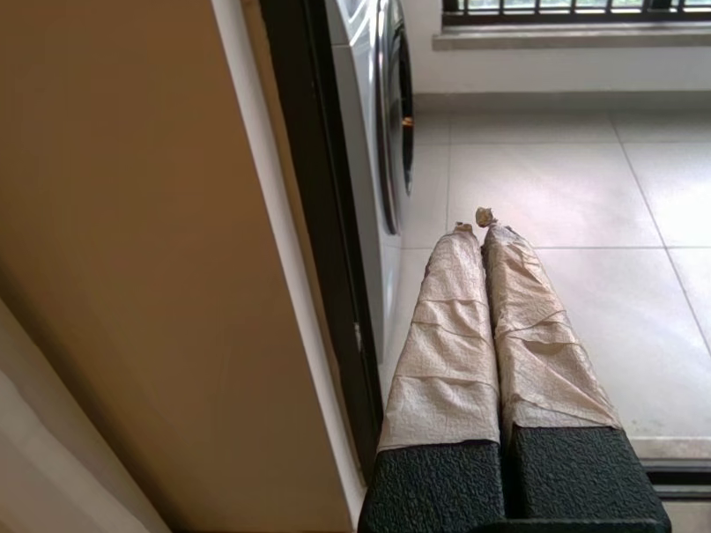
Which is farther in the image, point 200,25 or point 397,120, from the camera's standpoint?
point 397,120

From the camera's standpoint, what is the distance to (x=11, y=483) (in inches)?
25.51

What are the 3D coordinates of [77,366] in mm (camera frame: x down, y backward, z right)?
(125, -751, -337)

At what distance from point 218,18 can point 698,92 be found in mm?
2413

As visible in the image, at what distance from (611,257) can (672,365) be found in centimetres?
40.8

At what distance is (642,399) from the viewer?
1189mm

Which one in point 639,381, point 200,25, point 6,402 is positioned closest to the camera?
point 200,25

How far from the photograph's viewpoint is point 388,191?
1128 mm

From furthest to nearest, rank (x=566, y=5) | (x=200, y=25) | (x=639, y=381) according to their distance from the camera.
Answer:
(x=566, y=5), (x=639, y=381), (x=200, y=25)

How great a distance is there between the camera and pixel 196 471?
2.956ft

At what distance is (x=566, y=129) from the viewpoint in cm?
216.0

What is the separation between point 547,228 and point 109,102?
144.0 centimetres

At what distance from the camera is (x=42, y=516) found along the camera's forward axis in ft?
2.24

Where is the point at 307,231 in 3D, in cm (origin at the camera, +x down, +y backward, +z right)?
(-3.8, -65.2, -5.0)

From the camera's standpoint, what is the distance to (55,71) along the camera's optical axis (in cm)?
47.3

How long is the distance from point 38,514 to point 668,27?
2498 mm

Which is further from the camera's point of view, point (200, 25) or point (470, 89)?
point (470, 89)

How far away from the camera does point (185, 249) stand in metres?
0.58

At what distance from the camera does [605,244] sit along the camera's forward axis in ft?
5.28

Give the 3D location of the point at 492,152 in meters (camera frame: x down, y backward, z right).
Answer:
(-0.416, -2.064, 0.507)

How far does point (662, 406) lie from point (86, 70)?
3.980 ft

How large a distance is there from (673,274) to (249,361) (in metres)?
1.29

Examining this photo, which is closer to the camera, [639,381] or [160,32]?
[160,32]
